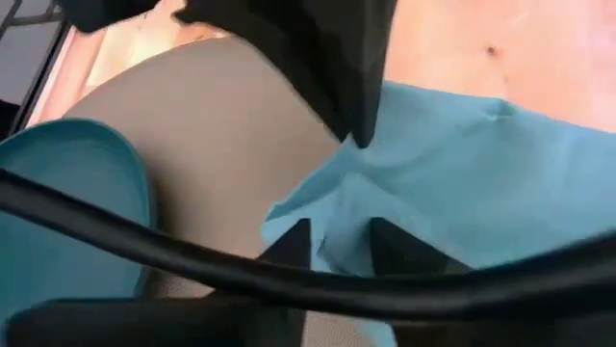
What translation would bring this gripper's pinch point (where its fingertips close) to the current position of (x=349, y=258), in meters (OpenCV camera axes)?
(0.007, 0.017, 0.022)

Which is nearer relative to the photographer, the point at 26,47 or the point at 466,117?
the point at 466,117

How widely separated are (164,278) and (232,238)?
0.168ft

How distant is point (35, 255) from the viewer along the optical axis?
0.741 ft

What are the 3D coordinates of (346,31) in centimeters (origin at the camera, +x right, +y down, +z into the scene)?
(1.1, -4.2, 9.0)

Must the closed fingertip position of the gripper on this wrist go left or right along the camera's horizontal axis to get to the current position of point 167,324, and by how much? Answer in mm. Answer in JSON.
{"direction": "left", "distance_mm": 26}

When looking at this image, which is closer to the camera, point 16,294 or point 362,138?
point 362,138

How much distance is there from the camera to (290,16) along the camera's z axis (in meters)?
0.097

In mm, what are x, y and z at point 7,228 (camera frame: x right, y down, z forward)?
(-229, 41, 234)

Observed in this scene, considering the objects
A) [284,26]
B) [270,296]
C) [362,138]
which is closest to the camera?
[270,296]

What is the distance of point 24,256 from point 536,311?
306mm

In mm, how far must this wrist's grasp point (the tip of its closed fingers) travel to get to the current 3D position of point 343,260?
28

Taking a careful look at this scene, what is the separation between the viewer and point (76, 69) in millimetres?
312

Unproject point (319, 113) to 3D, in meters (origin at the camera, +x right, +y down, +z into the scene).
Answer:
(0.004, -0.024, 0.121)

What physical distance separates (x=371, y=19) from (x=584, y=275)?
76 mm

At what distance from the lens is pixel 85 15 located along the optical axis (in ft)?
0.360

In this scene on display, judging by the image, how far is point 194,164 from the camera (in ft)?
0.768

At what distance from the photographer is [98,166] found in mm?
240

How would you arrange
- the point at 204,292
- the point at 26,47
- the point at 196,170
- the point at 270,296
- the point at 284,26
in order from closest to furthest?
the point at 270,296
the point at 284,26
the point at 204,292
the point at 196,170
the point at 26,47

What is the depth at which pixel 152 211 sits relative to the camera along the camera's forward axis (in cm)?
20.5

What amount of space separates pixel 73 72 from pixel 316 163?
0.280 metres

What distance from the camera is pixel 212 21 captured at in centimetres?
9.7

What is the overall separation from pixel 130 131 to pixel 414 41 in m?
0.240

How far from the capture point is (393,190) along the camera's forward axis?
0.514 feet

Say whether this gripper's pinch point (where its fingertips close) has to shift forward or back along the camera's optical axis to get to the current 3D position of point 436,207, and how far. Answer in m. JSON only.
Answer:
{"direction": "forward", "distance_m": 0.046}

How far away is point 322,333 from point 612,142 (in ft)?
0.557

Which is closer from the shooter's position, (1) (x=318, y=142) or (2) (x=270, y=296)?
(2) (x=270, y=296)
